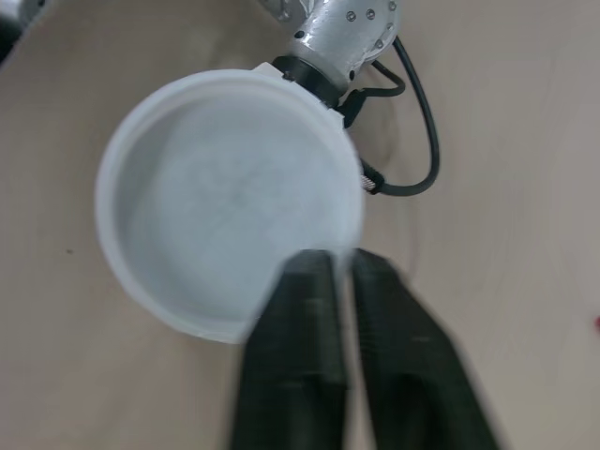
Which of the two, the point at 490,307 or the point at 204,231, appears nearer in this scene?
the point at 204,231

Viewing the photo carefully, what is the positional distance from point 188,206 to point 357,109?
16.8cm

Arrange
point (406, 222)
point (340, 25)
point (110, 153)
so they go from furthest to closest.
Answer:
point (406, 222) > point (340, 25) > point (110, 153)

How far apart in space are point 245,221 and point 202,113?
0.03 m

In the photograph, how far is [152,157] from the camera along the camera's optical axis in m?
0.10

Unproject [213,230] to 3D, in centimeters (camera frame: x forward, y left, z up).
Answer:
(10.9, 2.7, -0.1)

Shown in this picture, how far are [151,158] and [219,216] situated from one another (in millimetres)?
25

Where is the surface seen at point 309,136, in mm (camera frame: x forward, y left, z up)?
(101, -2, 25)

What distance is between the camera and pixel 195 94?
91 mm

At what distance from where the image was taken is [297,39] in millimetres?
208

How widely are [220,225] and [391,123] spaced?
21.7 cm

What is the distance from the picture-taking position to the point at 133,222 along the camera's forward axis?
0.10 meters

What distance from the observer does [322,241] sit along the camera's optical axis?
10.7cm

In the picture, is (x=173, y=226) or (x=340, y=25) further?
(x=340, y=25)

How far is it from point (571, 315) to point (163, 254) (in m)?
0.37

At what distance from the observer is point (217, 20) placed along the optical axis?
0.828ft

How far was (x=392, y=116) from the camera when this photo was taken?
0.29m

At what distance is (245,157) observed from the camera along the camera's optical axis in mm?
108

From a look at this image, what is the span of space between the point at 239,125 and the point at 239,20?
19.8cm

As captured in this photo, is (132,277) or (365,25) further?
(365,25)

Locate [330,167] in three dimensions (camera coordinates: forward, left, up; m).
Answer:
(0.103, -0.008, 0.016)

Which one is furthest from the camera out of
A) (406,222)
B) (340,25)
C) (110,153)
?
(406,222)

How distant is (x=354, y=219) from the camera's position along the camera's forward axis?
103 millimetres
